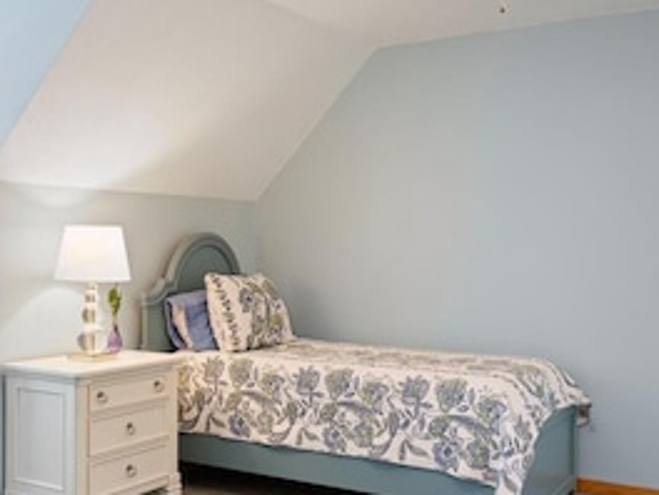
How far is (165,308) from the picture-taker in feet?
15.7

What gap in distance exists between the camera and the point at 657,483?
448cm

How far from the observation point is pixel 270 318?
196 inches

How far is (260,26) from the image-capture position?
172 inches

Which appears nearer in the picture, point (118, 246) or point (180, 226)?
point (118, 246)

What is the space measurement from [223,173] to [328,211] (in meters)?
0.71

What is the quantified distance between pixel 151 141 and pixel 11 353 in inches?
50.1

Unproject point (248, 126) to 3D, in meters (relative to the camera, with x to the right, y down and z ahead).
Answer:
(-0.48, -0.70, 5.03)

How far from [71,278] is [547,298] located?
2.51 meters

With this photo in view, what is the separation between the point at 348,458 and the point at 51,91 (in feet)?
6.90

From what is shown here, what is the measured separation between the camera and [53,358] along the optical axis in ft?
13.4

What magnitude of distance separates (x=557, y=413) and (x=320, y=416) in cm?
111

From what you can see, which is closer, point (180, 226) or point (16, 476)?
point (16, 476)

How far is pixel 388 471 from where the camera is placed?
13.0 ft

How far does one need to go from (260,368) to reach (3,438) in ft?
4.06

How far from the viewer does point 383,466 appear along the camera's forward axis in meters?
3.96

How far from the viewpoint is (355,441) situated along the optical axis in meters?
4.00

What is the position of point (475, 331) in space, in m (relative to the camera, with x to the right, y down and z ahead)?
(0.81, 0.47, 5.01)

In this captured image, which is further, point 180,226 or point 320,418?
point 180,226

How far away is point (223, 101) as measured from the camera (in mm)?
4664

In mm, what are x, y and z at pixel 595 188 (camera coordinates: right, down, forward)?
(1380, -309, 4697)
